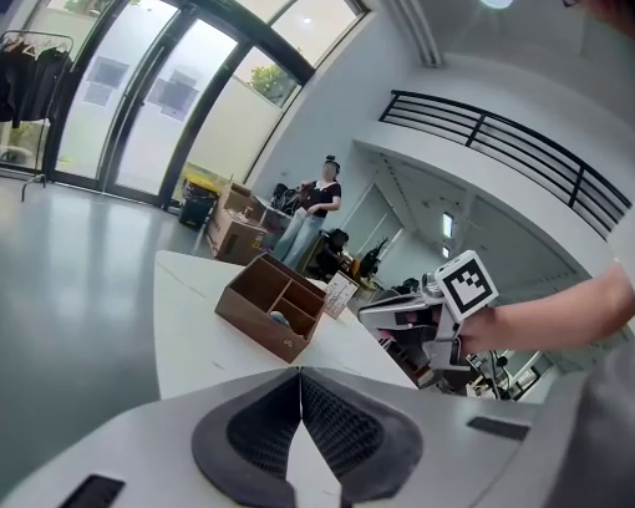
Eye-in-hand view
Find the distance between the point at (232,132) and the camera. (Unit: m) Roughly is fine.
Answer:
About 2.18 m
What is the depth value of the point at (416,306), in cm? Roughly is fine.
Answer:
About 24 cm
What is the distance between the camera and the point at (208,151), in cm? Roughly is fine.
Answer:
About 211 cm
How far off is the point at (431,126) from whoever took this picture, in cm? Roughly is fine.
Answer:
About 258 cm
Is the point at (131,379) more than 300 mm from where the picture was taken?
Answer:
Yep
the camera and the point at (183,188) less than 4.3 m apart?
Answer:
Yep
